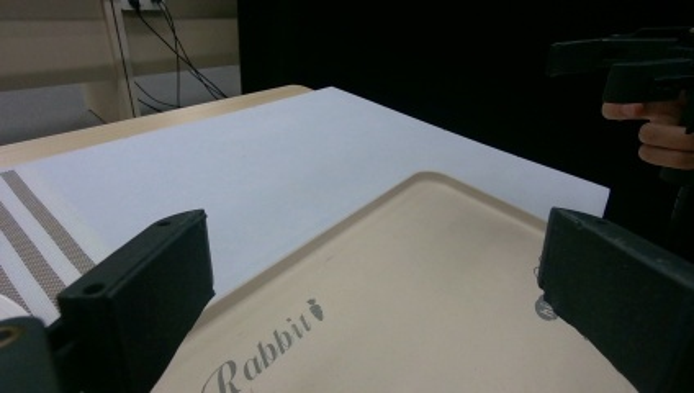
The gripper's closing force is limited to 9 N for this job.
[request] Give the depth of the surface at (94, 198) relative to the camera. Use cm. Tell me briefly.
[reply] It's roughly 33.5 cm from the lens.
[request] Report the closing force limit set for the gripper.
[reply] The gripper's closing force is limited to 9 N.
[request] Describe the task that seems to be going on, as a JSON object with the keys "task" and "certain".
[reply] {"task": "positioning an open gripper over a tabletop, with no object held yet", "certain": false}
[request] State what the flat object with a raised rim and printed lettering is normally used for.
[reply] It is normally used for holding or carrying items such as food and dishes.
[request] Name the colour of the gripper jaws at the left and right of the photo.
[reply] Very dark green or black
